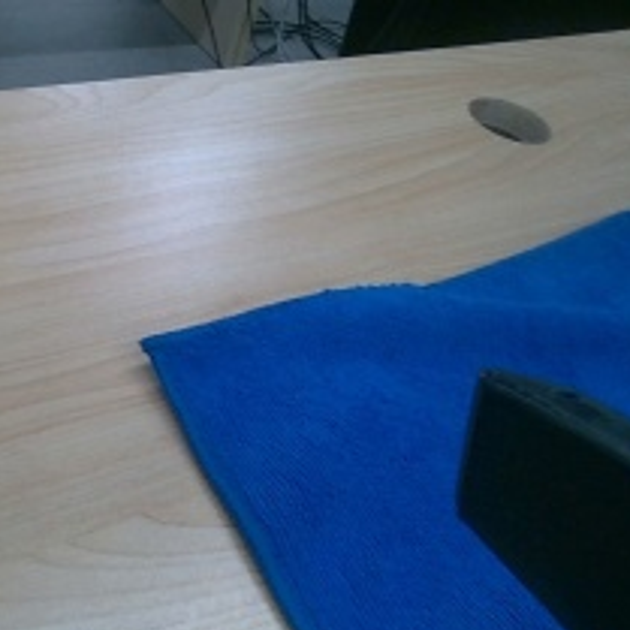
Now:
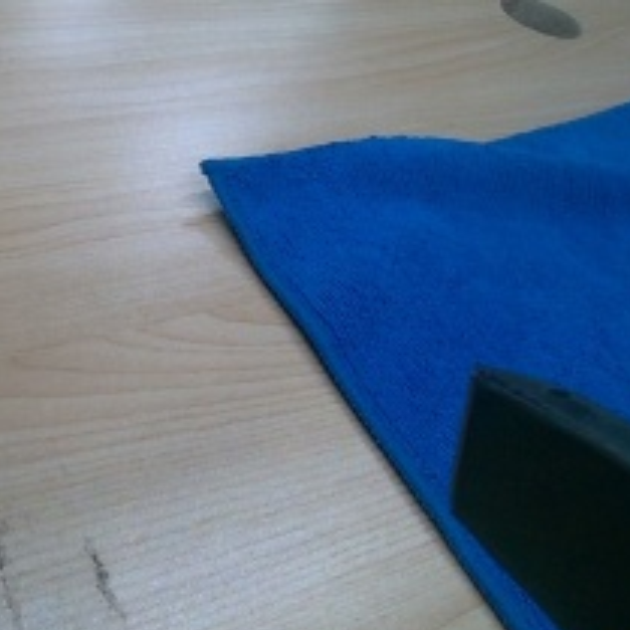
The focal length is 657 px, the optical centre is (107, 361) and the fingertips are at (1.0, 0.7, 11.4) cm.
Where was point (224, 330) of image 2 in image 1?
[160, 537]
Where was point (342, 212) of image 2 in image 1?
[291, 380]
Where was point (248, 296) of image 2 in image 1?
[187, 493]
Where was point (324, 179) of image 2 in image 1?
[272, 343]
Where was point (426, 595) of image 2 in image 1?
out of view
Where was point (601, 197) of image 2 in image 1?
[566, 343]
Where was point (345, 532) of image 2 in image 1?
out of view
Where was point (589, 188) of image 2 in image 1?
[552, 335]
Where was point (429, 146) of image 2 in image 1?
[384, 298]
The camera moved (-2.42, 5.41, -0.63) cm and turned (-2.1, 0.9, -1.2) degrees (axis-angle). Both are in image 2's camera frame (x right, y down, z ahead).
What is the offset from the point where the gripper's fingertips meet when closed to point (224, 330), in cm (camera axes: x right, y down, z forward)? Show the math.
Same point in image 1: (160, 537)
Lens distortion: small
With the camera's turn undone = (160, 537) rotated by (2.1, -0.9, 1.2) degrees = (146, 512)
Disparity in y = 512 - 330 = 182 px
Pixels from centre = 512 - 361 = 151 px
Depth = (focal length * move down - pixels from centre * move ahead) / disparity = (657 * 5.41 - 151 * (-0.63)) / 182 = (3554.37 - (-95.13)) / 182 = 3649.5 / 182 = 20.1 cm
Right of the camera = (x - centre x) * depth / focal length = (224 - 107) * 20.1 / 657 = 3.6 cm
Down from the camera = (y - centre y) * depth / focal length = (330 - 361) * 20.1 / 657 = -0.9 cm
From the fingertips = (right, down, depth) - fingertips = (3.6, -0.9, 20.1) - (1.0, 0.7, 11.4) = (2.6, -1.6, 8.7) cm
Between the fingers? no
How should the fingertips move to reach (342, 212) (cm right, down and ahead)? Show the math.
Same point in image 1: (291, 380)
Lens distortion: small
With the camera's turn undone = (291, 380) rotated by (2.1, -0.9, 1.2) degrees = (280, 360)
Disparity in y = 360 - 212 = 148 px
Pixels from centre = 360 - 361 = -1 px
Depth = (focal length * move down - pixels from centre * move ahead) / disparity = (657 * 5.41 - (-1) * (-0.63)) / 148 = (3554.37 - 0.63) / 148 = 3553.74 / 148 = 24.0 cm
Right of the camera = (x - centre x) * depth / focal length = (342 - 107) * 24.0 / 657 = 8.6 cm
Down from the camera = (y - centre y) * depth / focal length = (212 - 361) * 24.0 / 657 = -5.4 cm
From the fingertips = (right, down, depth) - fingertips = (8.6, -5.4, 24.0) - (1.0, 0.7, 11.4) = (7.6, -6.1, 12.6) cm
Between the fingers? no
